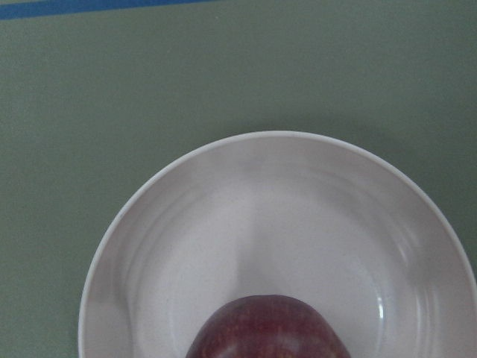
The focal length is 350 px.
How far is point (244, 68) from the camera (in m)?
0.210
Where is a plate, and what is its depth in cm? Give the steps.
Pixel: (298, 201)
Edges: (100, 244), (460, 244)
Size in the image = 460 - 100 = 360 px
Real size ≈ 18.3 cm
Depth = focal length * real size / size in the image = 350 * 18.3 / 360 = 17.8 cm
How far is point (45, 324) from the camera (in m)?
0.203
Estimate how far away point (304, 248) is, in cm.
19.7
